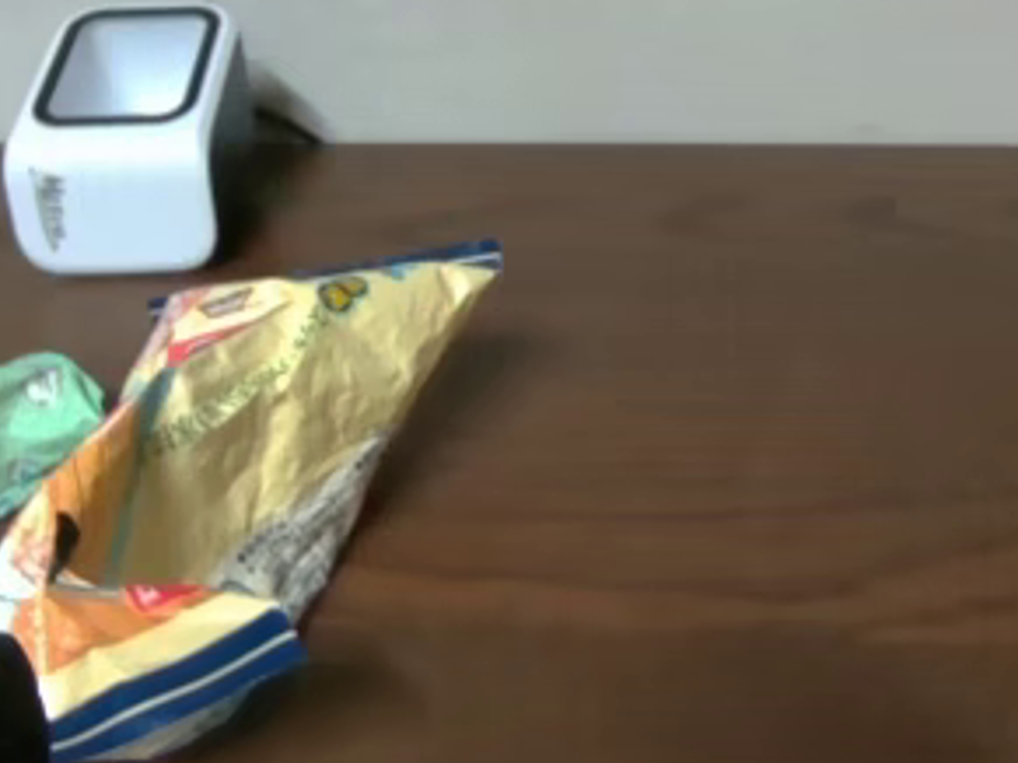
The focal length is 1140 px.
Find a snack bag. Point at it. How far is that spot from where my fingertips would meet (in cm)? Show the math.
Where the fingertips would meet: pixel (603, 738), depth ~ 9.5 cm
Snack bag: pixel (208, 481), depth ~ 32.9 cm
Ahead = object depth - fingertip depth = 32.9 - 9.5 = 23.4 cm
Right of the fingertips ~ -11.5 cm
Down from the fingertips ~ 1.2 cm
Straight-line distance = sqrt(ahead**2 + right**2 + down**2) = sqrt(23.4**2 + (-11.5)**2 + 1.2**2) = 26.1 cm
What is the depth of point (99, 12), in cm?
53.7
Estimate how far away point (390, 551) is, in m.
0.35
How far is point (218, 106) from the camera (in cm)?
49.7
